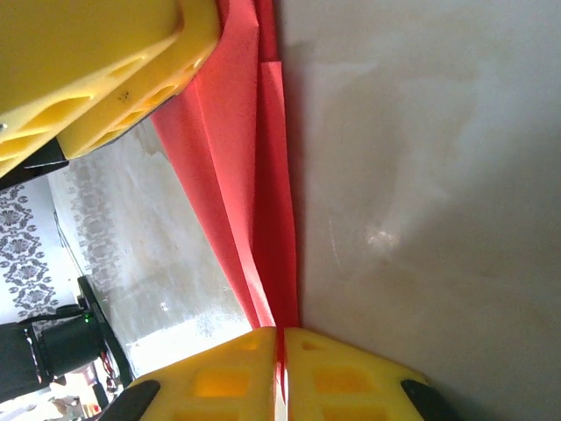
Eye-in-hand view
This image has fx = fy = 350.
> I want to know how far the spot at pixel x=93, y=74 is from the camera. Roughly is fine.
0.05 meters
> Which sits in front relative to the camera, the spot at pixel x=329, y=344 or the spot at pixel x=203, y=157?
the spot at pixel x=329, y=344
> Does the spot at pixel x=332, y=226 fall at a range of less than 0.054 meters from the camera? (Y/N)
N
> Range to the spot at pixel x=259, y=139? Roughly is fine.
0.08 meters
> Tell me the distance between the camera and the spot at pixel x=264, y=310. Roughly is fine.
0.10 meters
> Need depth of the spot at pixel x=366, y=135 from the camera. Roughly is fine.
0.06 meters
